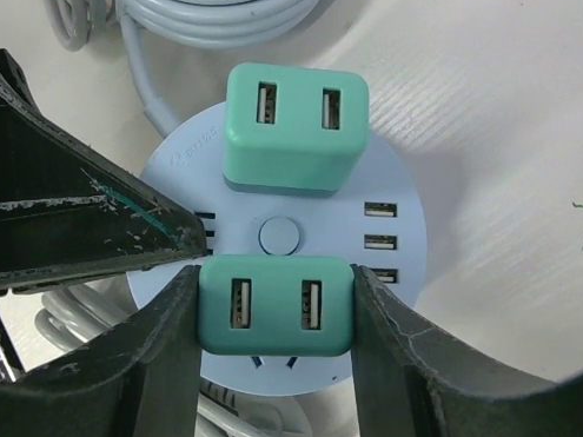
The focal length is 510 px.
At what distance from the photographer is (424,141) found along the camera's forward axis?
0.703ft

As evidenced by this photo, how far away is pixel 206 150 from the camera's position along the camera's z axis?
7.28 inches

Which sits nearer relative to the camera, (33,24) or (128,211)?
(128,211)

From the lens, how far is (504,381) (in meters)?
0.068

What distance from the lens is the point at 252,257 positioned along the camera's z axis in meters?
0.131

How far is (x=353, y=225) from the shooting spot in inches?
7.09

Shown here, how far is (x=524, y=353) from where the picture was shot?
0.653ft

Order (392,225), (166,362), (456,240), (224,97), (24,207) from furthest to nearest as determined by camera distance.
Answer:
(224,97) > (456,240) > (392,225) > (24,207) > (166,362)

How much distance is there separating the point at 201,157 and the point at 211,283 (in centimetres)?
6.9

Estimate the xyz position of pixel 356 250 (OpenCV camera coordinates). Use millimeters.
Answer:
(23, 11, 179)

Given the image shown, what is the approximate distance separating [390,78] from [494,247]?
83 mm

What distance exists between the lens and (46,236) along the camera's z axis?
0.515ft

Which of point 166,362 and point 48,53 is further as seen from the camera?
point 48,53

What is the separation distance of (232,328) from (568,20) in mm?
170

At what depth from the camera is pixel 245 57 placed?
0.819 ft

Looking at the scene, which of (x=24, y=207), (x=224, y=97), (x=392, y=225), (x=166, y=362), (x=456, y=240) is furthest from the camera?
(x=224, y=97)

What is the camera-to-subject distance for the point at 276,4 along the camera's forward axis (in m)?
0.199

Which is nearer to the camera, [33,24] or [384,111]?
[384,111]

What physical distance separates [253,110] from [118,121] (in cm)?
16.6

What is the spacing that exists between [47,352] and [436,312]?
0.233m

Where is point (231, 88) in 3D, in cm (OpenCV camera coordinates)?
(-1.7, -3.7, 14.5)

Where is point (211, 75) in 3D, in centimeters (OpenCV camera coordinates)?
(-4.1, -7.2, 25.8)

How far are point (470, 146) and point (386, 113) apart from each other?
38mm
